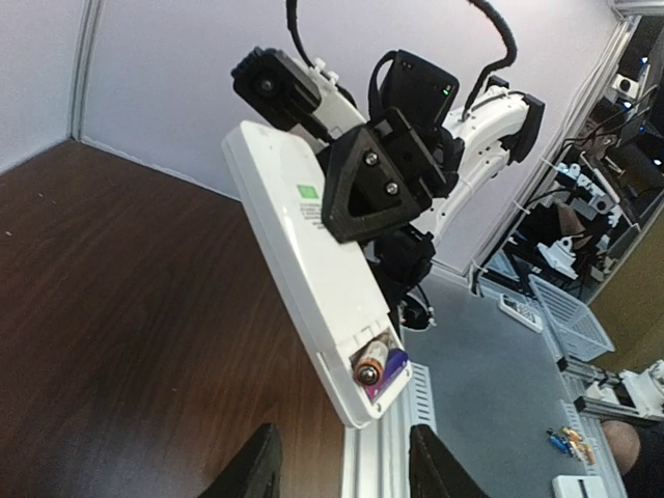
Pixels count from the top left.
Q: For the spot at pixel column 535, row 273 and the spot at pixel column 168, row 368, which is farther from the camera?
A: The spot at pixel column 535, row 273.
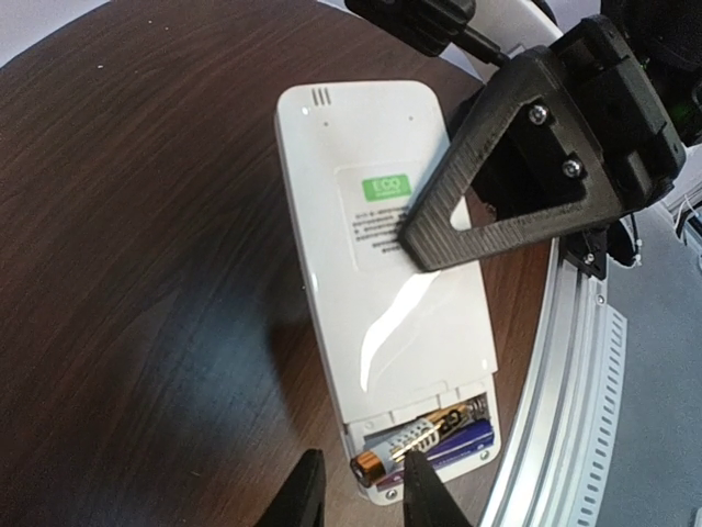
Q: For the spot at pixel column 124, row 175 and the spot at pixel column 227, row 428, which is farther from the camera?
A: The spot at pixel column 124, row 175.
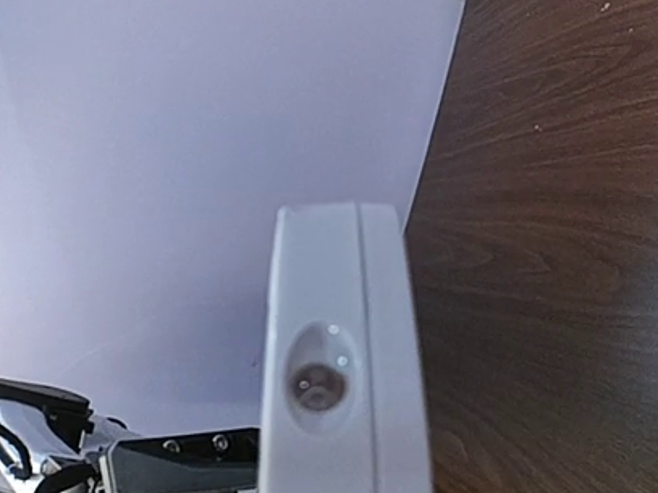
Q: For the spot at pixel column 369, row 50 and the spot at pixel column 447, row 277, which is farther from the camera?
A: The spot at pixel column 369, row 50.
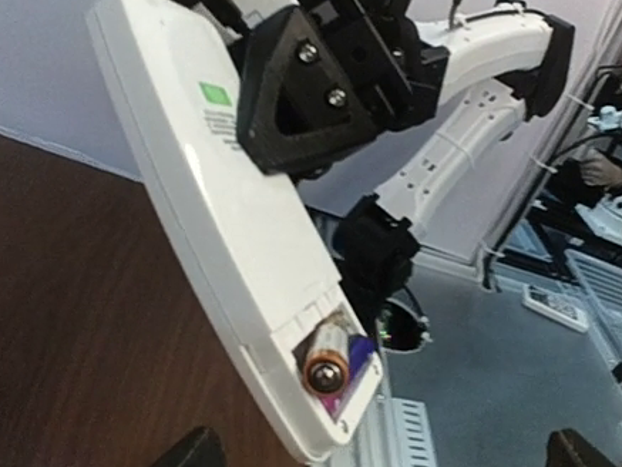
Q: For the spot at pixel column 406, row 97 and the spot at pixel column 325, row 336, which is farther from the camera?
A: The spot at pixel column 406, row 97.
